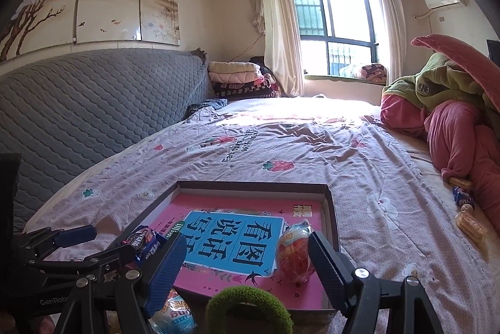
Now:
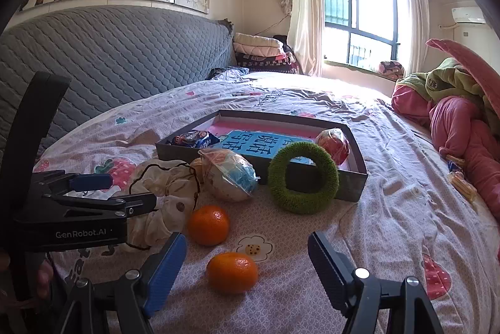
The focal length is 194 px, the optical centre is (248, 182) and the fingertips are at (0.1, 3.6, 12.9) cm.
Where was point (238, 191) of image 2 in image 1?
out of view
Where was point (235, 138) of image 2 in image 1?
[191, 228]
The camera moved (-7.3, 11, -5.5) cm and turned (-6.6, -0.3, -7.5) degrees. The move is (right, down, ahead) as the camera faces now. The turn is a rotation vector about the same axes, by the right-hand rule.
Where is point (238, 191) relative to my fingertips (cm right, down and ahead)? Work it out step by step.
Same point in image 1: out of view, so can't triangulate
Estimated depth ≈ 18.6 cm
Right of the camera = (x − centre x) × depth / focal length = (238 − 248) × 18.6 / 194 = -1.0 cm
Down from the camera = (y − centre y) × depth / focal length = (191 − 182) × 18.6 / 194 = 0.9 cm
From the fingertips = (right, down, depth) − fingertips = (-1.0, 0.9, 18.6) − (0.1, 3.6, 12.9) = (-1.1, -2.7, 5.7) cm
Would the fingertips close on that exact spot? no
